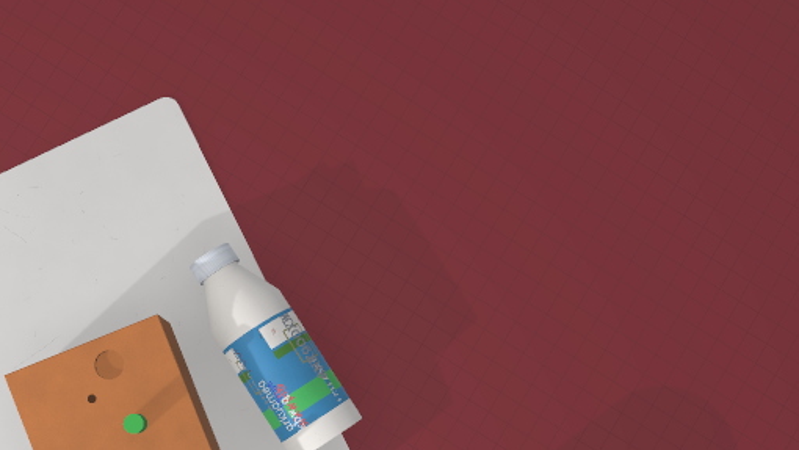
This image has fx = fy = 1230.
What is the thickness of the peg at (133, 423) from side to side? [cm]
1.2
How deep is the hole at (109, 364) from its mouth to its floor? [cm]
0.4
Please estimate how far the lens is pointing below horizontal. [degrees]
80
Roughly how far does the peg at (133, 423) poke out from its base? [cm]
1.8
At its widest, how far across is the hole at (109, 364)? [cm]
1.8
